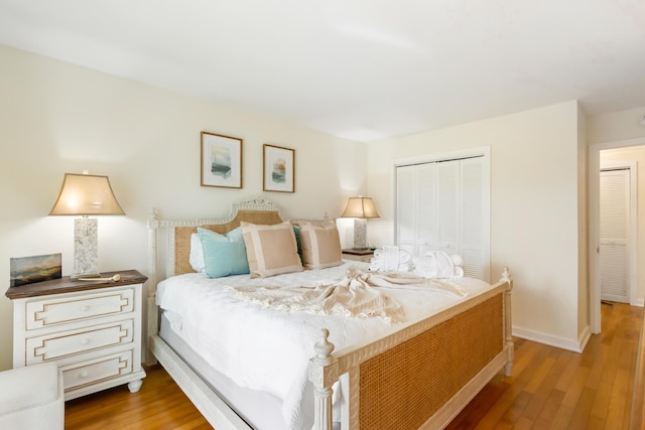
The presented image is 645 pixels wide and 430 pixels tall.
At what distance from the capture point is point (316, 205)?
407cm

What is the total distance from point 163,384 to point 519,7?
3346mm

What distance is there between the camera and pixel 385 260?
9.01 feet

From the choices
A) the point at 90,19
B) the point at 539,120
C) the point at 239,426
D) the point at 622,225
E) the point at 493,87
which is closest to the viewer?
the point at 239,426

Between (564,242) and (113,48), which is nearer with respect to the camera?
(113,48)

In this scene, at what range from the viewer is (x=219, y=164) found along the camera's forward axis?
10.2ft

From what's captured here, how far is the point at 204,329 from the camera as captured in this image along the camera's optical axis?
1884 mm

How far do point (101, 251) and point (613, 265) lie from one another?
250 inches

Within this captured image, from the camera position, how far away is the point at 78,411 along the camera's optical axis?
2.03m

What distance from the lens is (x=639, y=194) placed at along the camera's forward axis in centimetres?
440

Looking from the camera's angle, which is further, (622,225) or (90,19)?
(622,225)

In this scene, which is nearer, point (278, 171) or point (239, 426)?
point (239, 426)

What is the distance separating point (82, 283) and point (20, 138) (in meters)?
1.10

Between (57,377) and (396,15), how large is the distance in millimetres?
2780

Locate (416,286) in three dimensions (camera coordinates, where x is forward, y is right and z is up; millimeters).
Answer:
(2148, 643, -488)

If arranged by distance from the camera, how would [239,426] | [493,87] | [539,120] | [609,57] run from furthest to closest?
[539,120] > [493,87] > [609,57] > [239,426]

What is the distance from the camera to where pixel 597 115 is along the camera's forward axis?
3371 mm

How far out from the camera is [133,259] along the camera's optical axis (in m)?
2.62

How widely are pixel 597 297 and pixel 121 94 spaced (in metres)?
5.02

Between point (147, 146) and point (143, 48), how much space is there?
32.8 inches

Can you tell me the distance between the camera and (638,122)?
314cm

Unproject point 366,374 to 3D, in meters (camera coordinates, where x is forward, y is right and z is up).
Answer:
(1.22, 0.17, -0.62)

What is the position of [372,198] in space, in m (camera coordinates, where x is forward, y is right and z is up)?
(4.68, 0.74, 0.24)
